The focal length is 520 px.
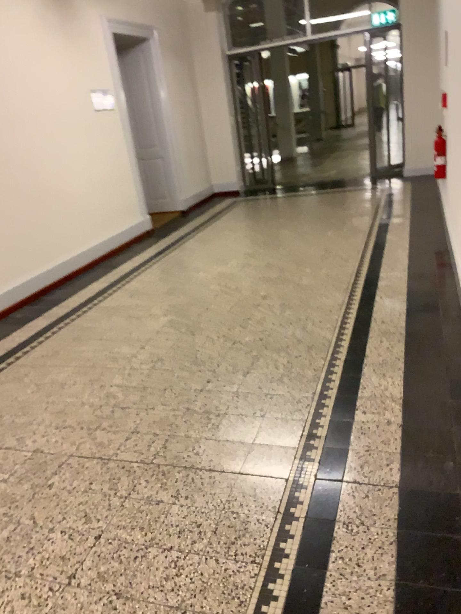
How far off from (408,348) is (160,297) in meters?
2.08

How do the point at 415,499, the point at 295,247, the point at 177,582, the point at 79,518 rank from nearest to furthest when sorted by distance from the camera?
the point at 177,582, the point at 415,499, the point at 79,518, the point at 295,247

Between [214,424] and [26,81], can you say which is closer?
[214,424]

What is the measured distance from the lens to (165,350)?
3.24 m

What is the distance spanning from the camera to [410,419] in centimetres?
222

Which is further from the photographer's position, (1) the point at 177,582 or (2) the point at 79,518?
(2) the point at 79,518

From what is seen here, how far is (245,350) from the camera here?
3.10 meters

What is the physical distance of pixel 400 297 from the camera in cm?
357

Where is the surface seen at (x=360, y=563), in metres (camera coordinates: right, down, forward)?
(0.40, 0.81, 1.58)

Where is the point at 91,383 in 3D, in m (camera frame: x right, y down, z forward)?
(-0.79, 0.48, 2.96)

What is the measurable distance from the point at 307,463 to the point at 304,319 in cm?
145

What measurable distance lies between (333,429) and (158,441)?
787 mm

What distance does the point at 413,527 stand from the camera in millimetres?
1688

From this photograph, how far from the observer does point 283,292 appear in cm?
392

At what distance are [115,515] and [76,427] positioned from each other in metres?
0.72

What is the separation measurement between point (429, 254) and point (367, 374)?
78.8 inches

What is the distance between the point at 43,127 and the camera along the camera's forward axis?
4797 mm

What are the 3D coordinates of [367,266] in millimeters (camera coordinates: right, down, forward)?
(1123, -278, 4195)

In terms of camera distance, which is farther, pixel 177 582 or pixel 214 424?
pixel 214 424

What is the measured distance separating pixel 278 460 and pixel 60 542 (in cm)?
87

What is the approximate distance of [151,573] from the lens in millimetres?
1650

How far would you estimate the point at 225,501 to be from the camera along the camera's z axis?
6.29ft

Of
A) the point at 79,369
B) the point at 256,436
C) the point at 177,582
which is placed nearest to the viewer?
the point at 177,582
